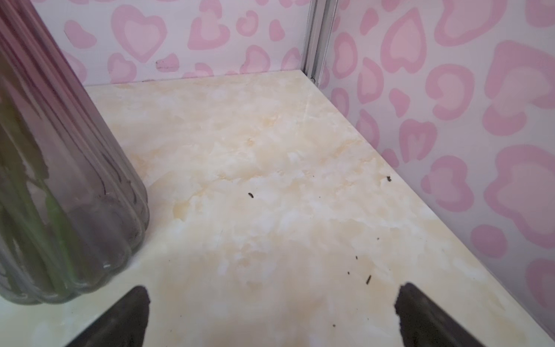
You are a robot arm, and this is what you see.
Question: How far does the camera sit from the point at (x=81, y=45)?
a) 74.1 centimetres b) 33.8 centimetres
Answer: b)

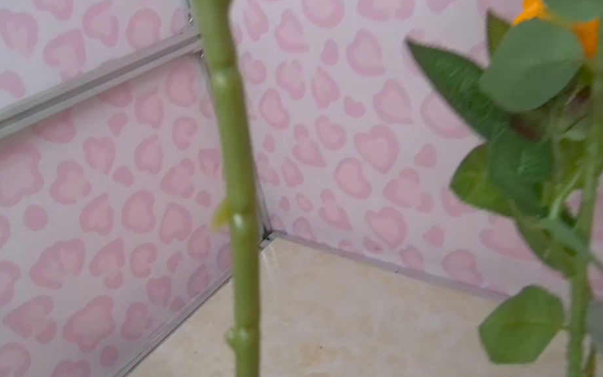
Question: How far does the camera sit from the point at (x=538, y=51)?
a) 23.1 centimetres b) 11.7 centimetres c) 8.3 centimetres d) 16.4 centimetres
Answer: d)

